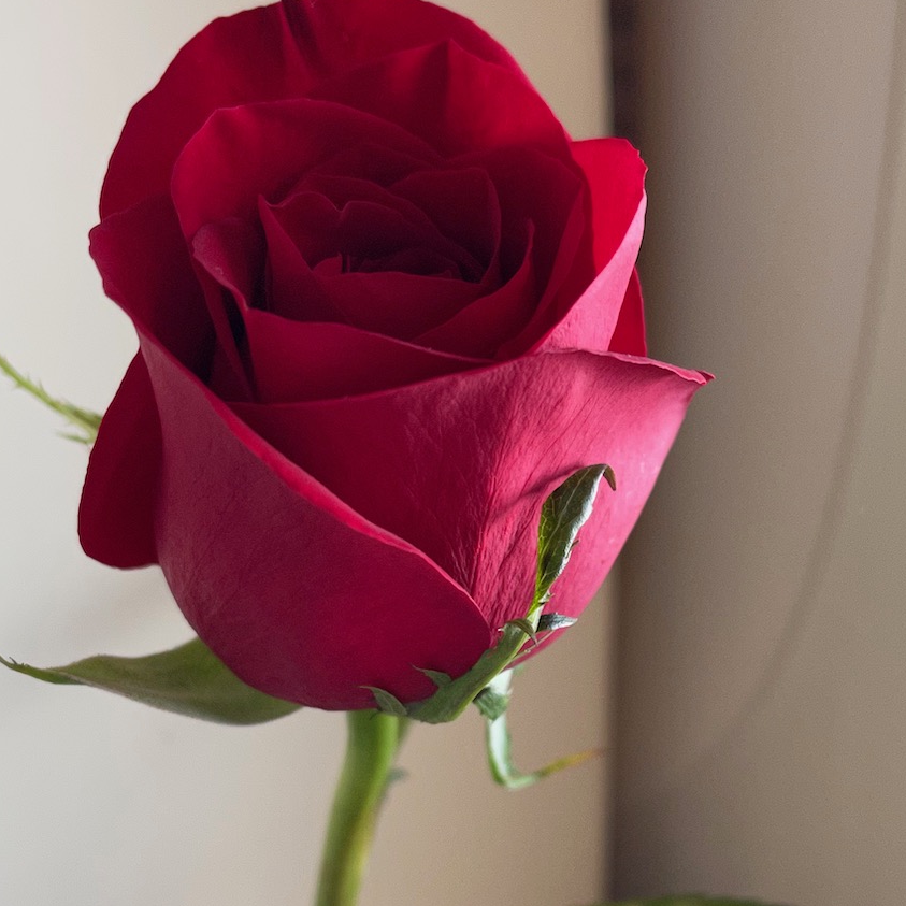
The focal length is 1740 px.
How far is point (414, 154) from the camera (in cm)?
15.4
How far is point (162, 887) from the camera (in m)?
0.270
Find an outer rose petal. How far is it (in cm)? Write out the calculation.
Position in the image: (491, 462)
Opposite edges: (246, 423), (667, 449)
Size in the image = √((667 - 246)² + (449 - 423)²) = 422 px
Physical size ≈ 3.5 cm
Distance from the camera = focal length · physical size / size in the image = 1740 · 3.5 / 422 = 14.4 cm
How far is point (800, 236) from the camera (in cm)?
26.3
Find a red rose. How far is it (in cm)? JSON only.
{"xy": [369, 346], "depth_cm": 14.1}
